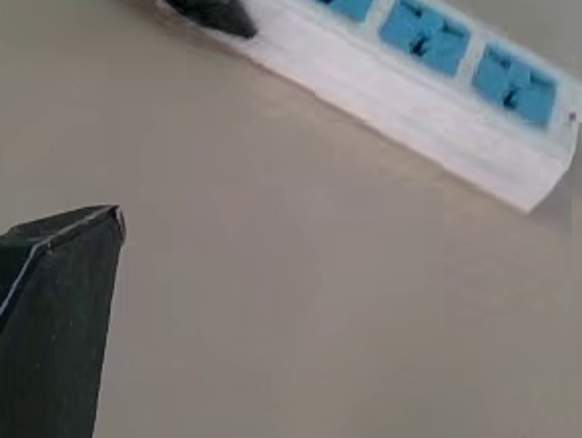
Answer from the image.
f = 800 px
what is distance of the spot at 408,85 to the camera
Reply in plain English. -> About 30 centimeters.
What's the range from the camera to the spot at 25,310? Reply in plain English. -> Somewhere near 7 centimeters.
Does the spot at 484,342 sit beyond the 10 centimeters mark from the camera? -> Yep.
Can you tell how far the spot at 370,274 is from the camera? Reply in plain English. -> The camera is 29 centimeters from the spot at 370,274.
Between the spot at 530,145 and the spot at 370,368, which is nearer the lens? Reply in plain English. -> The spot at 370,368 is closest.
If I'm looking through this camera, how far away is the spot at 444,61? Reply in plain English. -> It's about 31 centimeters away.
